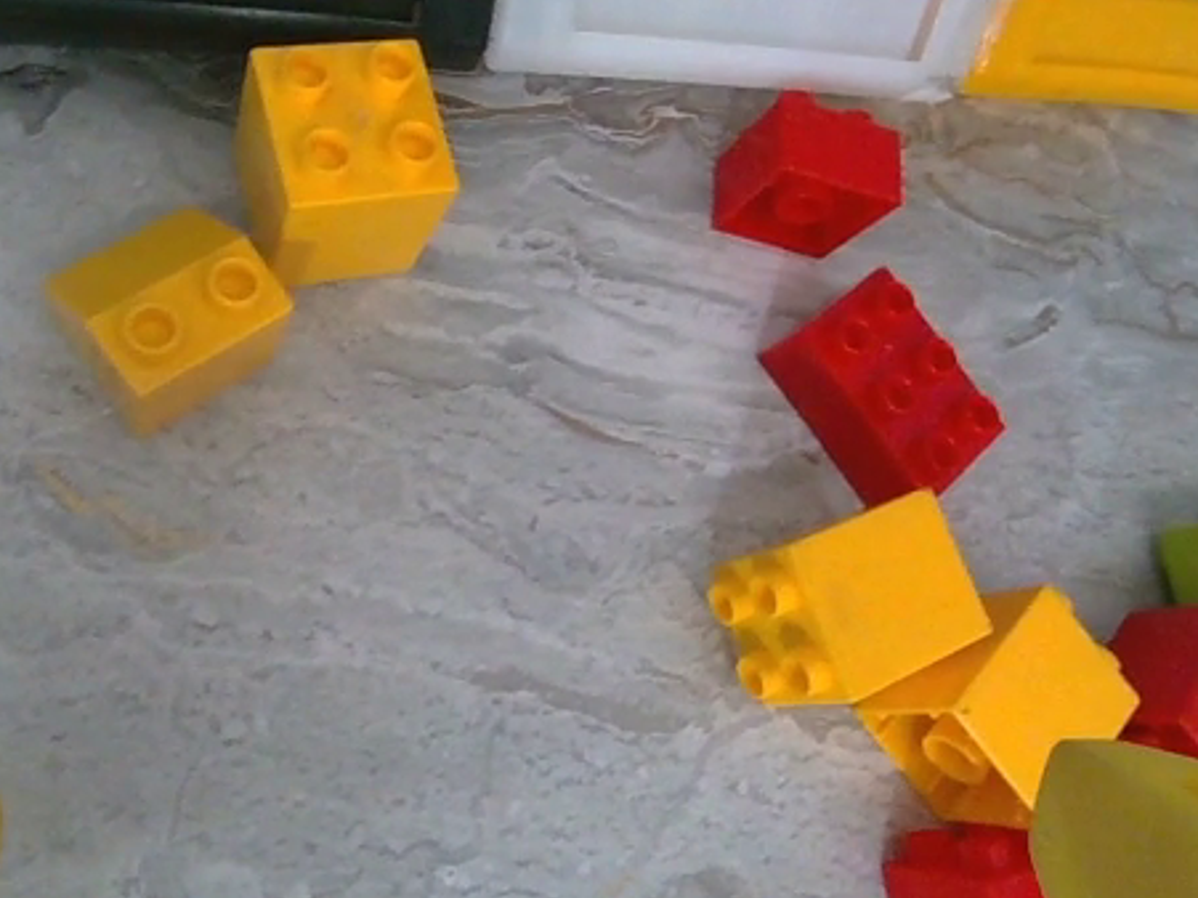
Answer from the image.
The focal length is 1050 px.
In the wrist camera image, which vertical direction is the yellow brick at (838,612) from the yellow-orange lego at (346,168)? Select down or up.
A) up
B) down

B) down

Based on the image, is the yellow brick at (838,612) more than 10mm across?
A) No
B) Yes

B) Yes

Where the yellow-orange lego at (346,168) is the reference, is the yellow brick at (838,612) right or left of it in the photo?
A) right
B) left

A) right

